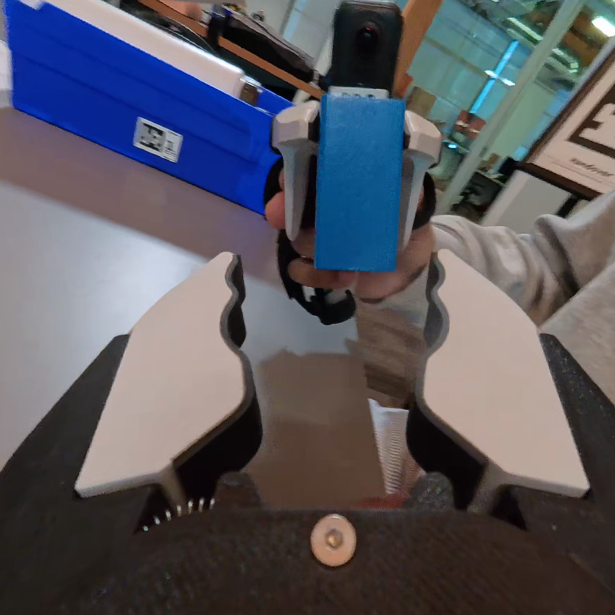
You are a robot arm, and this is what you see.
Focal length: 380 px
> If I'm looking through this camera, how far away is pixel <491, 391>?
73 millimeters
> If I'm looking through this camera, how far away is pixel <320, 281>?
242 millimeters
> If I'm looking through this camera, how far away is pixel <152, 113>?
368 millimeters
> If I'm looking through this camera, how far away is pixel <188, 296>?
105 millimeters
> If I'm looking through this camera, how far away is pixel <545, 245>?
351 millimeters
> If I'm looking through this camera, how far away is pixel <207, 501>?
75 millimeters
